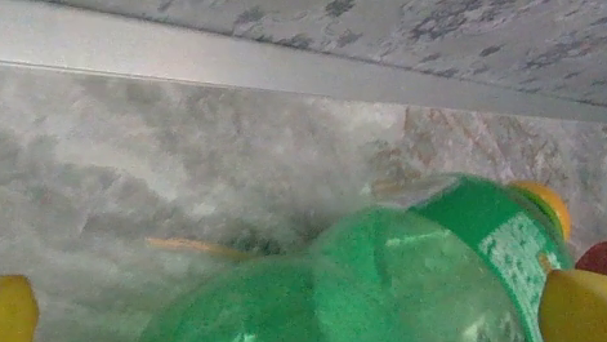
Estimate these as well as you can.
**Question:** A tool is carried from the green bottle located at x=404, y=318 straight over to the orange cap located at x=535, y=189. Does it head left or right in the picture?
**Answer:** right

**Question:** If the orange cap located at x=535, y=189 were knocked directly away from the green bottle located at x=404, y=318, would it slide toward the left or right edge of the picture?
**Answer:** right

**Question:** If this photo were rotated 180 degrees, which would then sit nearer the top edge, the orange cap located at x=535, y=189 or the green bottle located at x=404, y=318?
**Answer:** the green bottle

